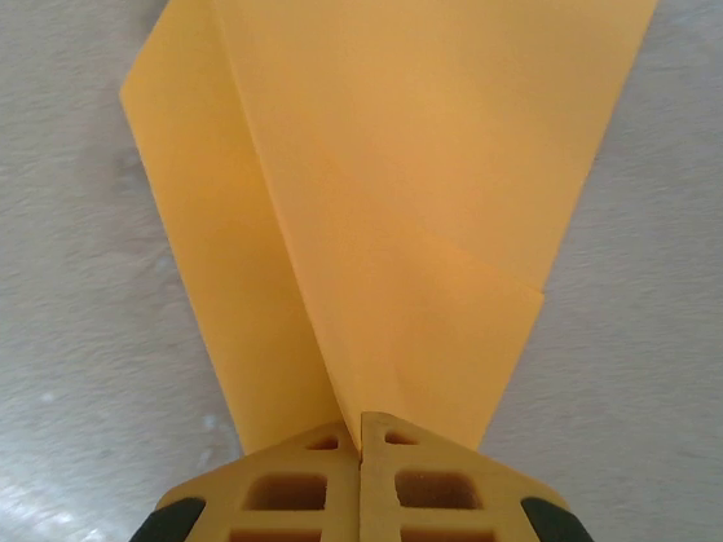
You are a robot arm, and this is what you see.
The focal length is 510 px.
As far as I can tell, the spot at pixel x=263, y=43 is 10.7 cm from the camera.
Looking through the camera, the narrow pointed orange paper plane at x=401, y=180 is about 10.8 cm away.
The camera depth at the spot at pixel x=432, y=446 is 7.9 cm.
Along the camera's viewing axis, the spot at pixel x=286, y=406 is 10.3 cm out.
